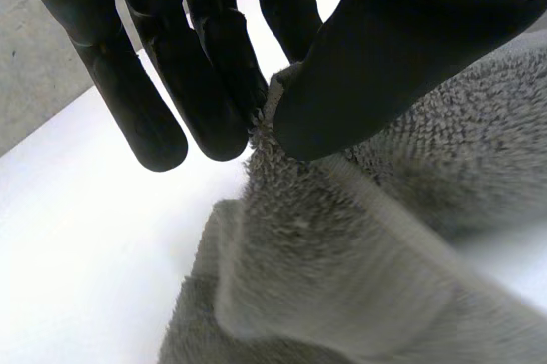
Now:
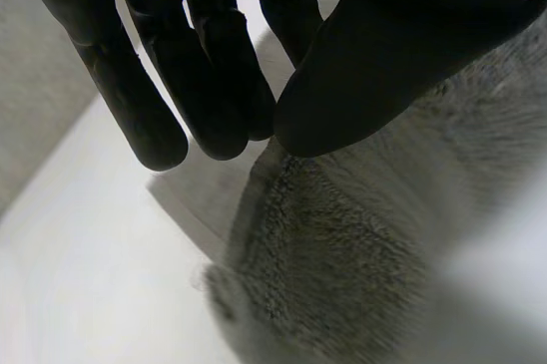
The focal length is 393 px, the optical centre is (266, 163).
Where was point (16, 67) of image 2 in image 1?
out of view
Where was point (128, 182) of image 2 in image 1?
[54, 261]
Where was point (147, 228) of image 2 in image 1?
[61, 334]
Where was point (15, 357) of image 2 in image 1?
out of view
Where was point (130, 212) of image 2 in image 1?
[46, 304]
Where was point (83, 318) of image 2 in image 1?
out of view
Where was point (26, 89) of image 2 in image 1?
out of view
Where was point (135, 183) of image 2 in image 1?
[62, 265]
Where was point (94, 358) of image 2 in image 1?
out of view
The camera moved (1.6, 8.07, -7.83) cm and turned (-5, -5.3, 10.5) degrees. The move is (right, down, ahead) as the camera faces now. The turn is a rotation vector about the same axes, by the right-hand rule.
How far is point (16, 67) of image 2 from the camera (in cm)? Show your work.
In image 1: out of view, so can't triangulate
Depth by eye ≈ 62.5 cm
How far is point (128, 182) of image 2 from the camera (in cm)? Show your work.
In image 1: (54, 261)
Lens distortion: small
Without the rotation = (54, 261) rotated by (5, 5.3, -10.5) degrees = (119, 253)
Disparity in y = 253 − 182 = 71 px
Pixels from centre = 253 − 163 = 90 px
Depth = (focal length × move down − pixels from centre × move ahead) ÷ disparity = (393 × 8.07 − 90 × (-7.83)) ÷ 71 = (3171.51 − (-704.7)) ÷ 71 = 3876.21 ÷ 71 = 54.6 cm
